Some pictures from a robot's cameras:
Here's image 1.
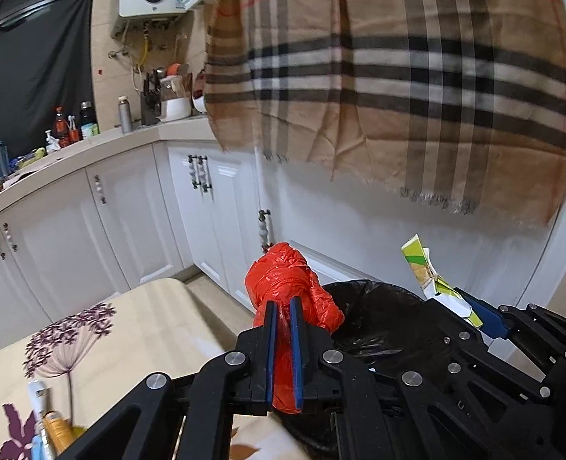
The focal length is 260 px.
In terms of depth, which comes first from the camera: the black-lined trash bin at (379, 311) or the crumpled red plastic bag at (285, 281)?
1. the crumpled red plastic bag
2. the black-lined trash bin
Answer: 1. the crumpled red plastic bag
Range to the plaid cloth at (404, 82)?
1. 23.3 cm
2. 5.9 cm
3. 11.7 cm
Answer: 1. 23.3 cm
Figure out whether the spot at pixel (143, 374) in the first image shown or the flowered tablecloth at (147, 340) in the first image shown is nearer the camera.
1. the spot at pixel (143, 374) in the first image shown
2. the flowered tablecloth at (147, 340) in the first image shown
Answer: 1. the spot at pixel (143, 374) in the first image shown
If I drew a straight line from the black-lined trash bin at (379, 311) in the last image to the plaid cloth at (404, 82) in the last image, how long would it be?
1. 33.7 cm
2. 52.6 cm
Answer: 1. 33.7 cm
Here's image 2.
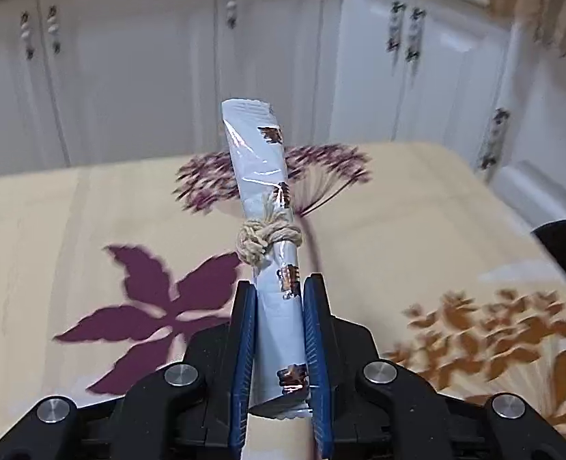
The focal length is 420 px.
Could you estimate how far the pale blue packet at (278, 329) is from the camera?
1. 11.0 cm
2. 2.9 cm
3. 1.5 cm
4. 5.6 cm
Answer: 1. 11.0 cm
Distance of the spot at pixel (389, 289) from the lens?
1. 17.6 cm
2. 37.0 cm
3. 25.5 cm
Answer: 3. 25.5 cm
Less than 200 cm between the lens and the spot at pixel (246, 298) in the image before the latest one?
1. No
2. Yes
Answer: 2. Yes
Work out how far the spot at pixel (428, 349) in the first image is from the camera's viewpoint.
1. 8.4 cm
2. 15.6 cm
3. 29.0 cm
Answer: 3. 29.0 cm
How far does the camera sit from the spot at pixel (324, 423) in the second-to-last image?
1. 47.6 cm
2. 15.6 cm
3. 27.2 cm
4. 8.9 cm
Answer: 3. 27.2 cm
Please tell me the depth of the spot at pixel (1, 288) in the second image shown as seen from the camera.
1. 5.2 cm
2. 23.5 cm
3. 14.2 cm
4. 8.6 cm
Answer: 2. 23.5 cm
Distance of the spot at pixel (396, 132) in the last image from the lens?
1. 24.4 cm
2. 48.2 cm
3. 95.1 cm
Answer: 3. 95.1 cm
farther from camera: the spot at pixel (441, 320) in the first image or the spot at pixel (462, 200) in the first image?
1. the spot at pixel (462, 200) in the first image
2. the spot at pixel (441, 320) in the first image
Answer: 1. the spot at pixel (462, 200) in the first image
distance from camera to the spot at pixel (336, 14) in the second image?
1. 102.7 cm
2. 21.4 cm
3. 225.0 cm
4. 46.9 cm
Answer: 1. 102.7 cm
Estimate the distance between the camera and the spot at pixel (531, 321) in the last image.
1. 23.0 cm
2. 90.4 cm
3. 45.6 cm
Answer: 1. 23.0 cm
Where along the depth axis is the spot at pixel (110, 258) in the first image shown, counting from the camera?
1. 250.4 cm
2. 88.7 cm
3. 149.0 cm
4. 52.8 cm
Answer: 2. 88.7 cm
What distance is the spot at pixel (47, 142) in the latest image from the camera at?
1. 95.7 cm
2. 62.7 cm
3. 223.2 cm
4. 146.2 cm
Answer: 1. 95.7 cm
